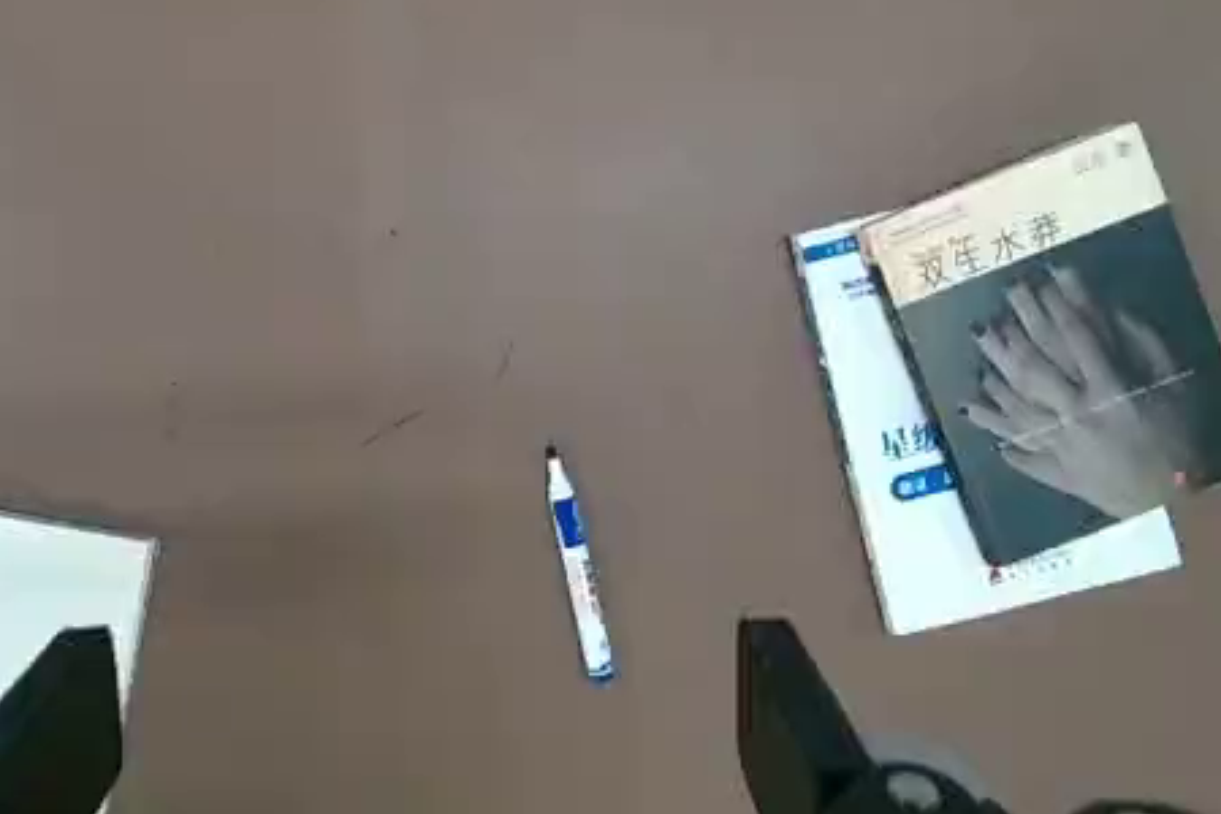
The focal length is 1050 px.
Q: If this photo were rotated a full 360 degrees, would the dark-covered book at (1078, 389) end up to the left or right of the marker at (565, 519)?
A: right
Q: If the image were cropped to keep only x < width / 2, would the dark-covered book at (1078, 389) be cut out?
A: yes
